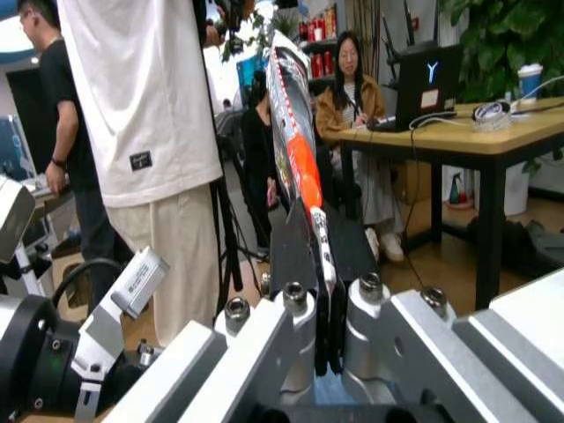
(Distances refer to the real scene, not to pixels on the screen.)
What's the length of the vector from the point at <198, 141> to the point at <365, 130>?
3.5 feet.

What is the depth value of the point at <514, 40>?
6.2 feet.

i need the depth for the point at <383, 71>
10.8 feet.

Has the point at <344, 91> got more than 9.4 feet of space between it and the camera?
No.

